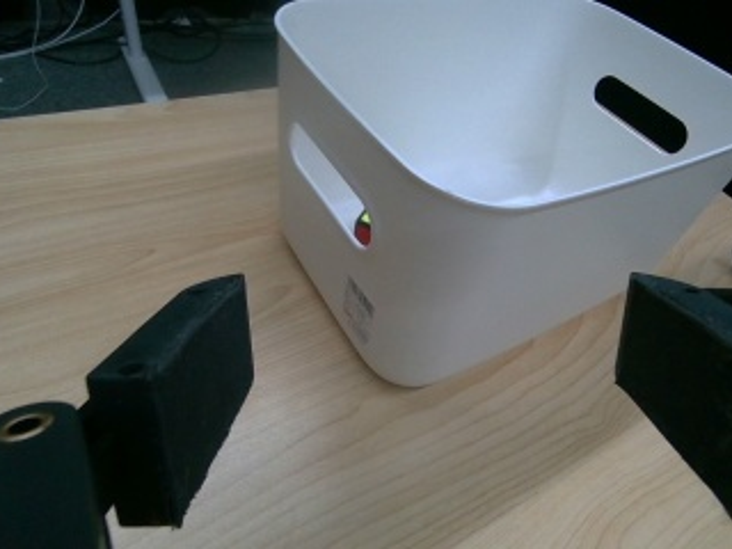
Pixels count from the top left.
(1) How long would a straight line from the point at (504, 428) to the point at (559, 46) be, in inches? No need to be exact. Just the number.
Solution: 11
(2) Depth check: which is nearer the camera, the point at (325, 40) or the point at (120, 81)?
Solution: point at (325, 40)
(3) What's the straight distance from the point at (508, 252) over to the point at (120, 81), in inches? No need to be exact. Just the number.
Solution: 69
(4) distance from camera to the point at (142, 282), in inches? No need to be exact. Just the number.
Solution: 12
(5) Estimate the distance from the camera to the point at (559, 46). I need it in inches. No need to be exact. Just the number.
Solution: 15
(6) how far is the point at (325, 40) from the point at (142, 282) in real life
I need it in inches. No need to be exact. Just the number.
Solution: 7
